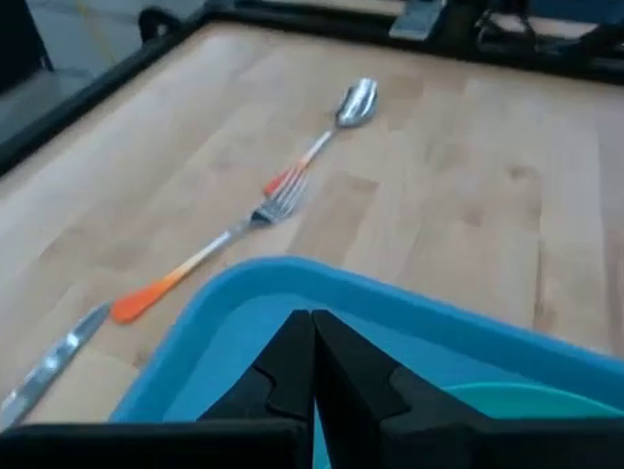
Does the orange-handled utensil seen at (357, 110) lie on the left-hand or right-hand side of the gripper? right
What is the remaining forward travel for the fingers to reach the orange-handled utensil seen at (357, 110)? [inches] 15.7
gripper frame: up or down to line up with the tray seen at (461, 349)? down
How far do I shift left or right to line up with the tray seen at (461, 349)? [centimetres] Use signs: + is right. +12.1
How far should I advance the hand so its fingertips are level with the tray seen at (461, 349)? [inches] 6.1
